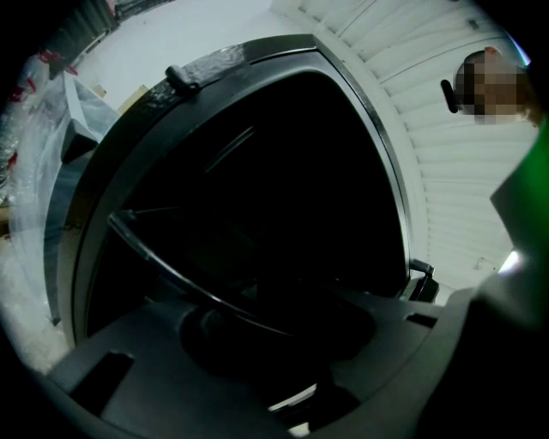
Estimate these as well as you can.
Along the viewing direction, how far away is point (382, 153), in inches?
I'd say 3.1 inches.
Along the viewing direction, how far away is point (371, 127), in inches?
I'd say 2.8 inches.
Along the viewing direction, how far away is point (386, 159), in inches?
I'd say 3.2 inches.
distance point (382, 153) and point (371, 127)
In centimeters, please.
Close to 2.2 centimeters.
